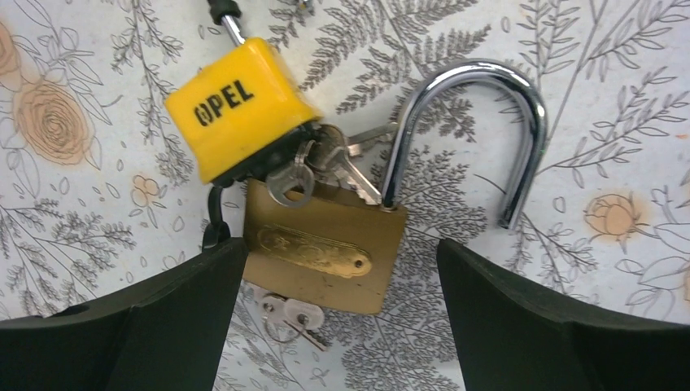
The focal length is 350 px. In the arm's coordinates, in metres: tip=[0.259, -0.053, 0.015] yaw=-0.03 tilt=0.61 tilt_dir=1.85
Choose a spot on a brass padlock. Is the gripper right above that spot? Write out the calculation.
Brass padlock: pixel (322, 244)
Where the gripper would land: (341, 243)
Offset right in the picture ~ -0.005 m
Offset up in the picture ~ 0.003 m
Picture right, in the arm's axes = (cos(yaw), sin(yaw)) = (cos(-0.03), sin(-0.03)) = (1.000, -0.030)
Picture up, in the arm's axes = (-sin(yaw), cos(yaw)) = (0.030, 1.000)
Move = offset right * picture right + offset up * picture up = -0.005 * (1.000, -0.030) + 0.003 * (0.030, 1.000) = (-0.005, 0.003) m
Goal = tip + move = (0.259, -0.053) + (-0.005, 0.003) = (0.254, -0.050) m
Distance to move = sqrt((-0.005)**2 + 0.003**2) = 0.006 m
Lined up (within 0.02 m)? 0.006 < 0.02, so yes
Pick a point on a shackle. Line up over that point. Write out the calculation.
Shackle: pixel (475, 69)
Where the gripper would land: (341, 243)
Offset right in the picture ~ 0.048 m
Offset up in the picture ~ 0.069 m
Picture right, in the arm's axes = (cos(yaw), sin(yaw)) = (cos(-0.03), sin(-0.03)) = (1.000, -0.030)
Picture up, in the arm's axes = (-sin(yaw), cos(yaw)) = (0.030, 1.000)
Move = offset right * picture right + offset up * picture up = 0.048 * (1.000, -0.030) + 0.069 * (0.030, 1.000) = (0.050, 0.068) m
Goal = tip + move = (0.259, -0.053) + (0.050, 0.068) = (0.309, 0.015) m
Distance to move = sqrt(0.050**2 + 0.068**2) = 0.084 m
Lined up before moving (within 0.02 m)? 0.084 >= 0.02, so no
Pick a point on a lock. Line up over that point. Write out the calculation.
Lock: pixel (242, 114)
Where the gripper would land: (341, 243)
Offset right in the picture ~ -0.029 m
Offset up in the picture ~ 0.054 m
Picture right, in the arm's axes = (cos(yaw), sin(yaw)) = (cos(-0.03), sin(-0.03)) = (1.000, -0.030)
Picture up, in the arm's axes = (-sin(yaw), cos(yaw)) = (0.030, 1.000)
Move = offset right * picture right + offset up * picture up = -0.029 * (1.000, -0.030) + 0.054 * (0.030, 1.000) = (-0.027, 0.055) m
Goal = tip + move = (0.259, -0.053) + (-0.027, 0.055) = (0.232, 0.002) m
Distance to move = sqrt((-0.027)**2 + 0.055**2) = 0.061 m
Lined up before moving (within 0.02 m)? 0.061 >= 0.02, so no
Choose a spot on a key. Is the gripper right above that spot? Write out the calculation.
Key: pixel (363, 142)
Where the gripper would land: (341, 243)
Offset right in the picture ~ 0.008 m
Offset up in the picture ~ 0.042 m
Picture right, in the arm's axes = (cos(yaw), sin(yaw)) = (cos(-0.03), sin(-0.03)) = (1.000, -0.030)
Picture up, in the arm's axes = (-sin(yaw), cos(yaw)) = (0.030, 1.000)
Move = offset right * picture right + offset up * picture up = 0.008 * (1.000, -0.030) + 0.042 * (0.030, 1.000) = (0.009, 0.042) m
Goal = tip + move = (0.259, -0.053) + (0.009, 0.042) = (0.268, -0.011) m
Distance to move = sqrt(0.009**2 + 0.042**2) = 0.043 m
Lined up (within 0.02 m)? 0.043 >= 0.02, so no
